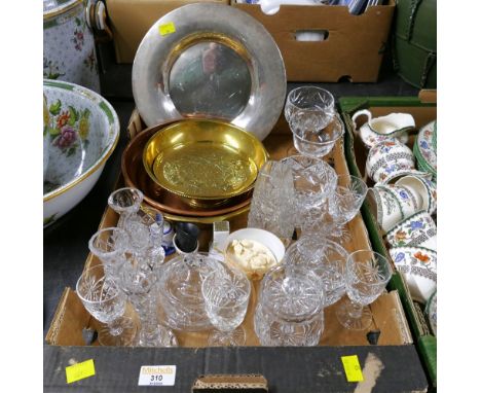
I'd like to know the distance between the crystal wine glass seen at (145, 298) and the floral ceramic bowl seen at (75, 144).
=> 43.8 cm.
